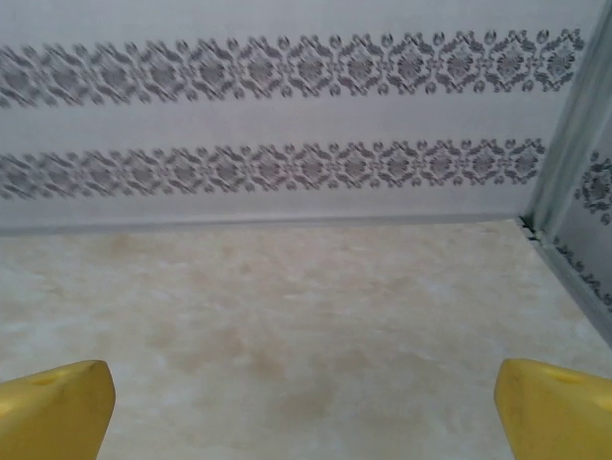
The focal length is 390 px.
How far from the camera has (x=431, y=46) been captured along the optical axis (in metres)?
0.456

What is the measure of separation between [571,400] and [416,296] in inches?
14.98

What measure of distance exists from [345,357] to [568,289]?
0.279m

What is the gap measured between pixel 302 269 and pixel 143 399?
8.69 inches

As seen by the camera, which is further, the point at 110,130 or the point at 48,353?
the point at 110,130

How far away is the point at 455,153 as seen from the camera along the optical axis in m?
0.536

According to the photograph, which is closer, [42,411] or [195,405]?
[42,411]

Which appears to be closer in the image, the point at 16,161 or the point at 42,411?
the point at 42,411

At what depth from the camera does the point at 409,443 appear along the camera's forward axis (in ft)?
1.015

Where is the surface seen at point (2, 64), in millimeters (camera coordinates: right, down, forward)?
(-362, -197, 457)

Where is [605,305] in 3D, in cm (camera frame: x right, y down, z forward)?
(34.9, 8.8, 45.1)

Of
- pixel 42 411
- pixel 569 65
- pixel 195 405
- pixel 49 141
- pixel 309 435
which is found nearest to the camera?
pixel 42 411

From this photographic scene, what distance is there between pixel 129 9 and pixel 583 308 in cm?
60.0

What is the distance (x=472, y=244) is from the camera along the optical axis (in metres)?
0.511

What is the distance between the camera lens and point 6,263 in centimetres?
50.0

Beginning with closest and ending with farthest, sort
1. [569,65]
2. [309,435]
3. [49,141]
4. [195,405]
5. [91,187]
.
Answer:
[309,435]
[195,405]
[569,65]
[49,141]
[91,187]

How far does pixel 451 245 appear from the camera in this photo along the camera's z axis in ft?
1.672

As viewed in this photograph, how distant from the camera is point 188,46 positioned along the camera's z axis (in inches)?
17.75

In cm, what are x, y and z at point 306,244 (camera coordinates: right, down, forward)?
(0.1, 2.0, 51.7)

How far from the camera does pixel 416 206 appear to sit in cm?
57.9

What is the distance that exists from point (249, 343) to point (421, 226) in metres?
0.295

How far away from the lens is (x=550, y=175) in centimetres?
54.2

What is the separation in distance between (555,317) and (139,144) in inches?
21.26
